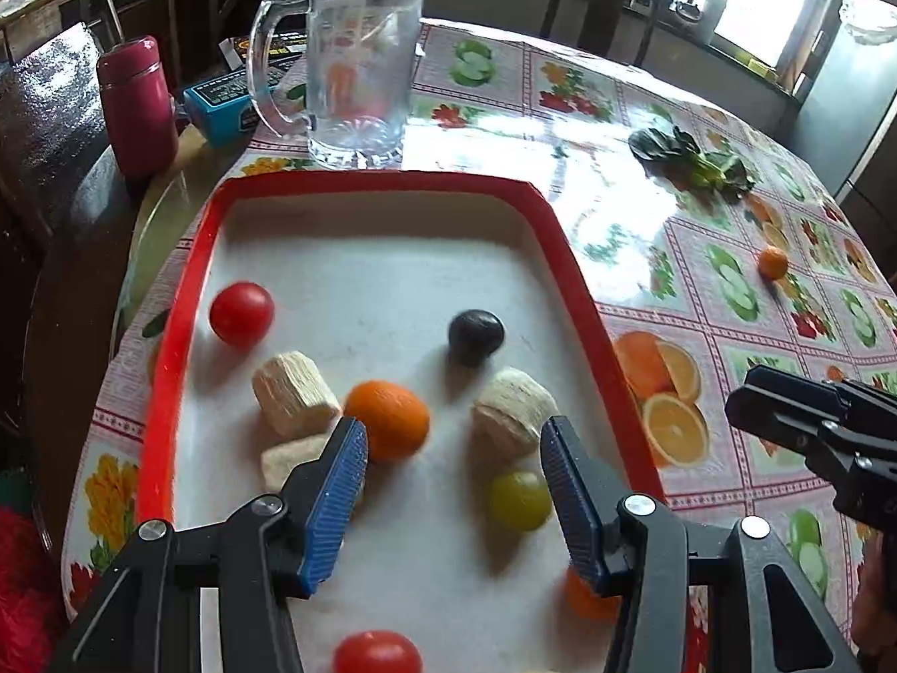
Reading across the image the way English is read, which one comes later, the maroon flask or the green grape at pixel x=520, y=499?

the green grape

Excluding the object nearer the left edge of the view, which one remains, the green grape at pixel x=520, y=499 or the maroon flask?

the green grape

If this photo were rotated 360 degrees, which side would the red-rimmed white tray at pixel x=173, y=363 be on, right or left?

left

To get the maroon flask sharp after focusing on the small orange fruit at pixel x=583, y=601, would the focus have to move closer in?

no

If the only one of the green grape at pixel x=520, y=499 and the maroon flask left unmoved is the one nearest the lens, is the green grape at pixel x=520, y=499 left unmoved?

yes

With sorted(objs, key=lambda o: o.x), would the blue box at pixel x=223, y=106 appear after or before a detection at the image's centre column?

before

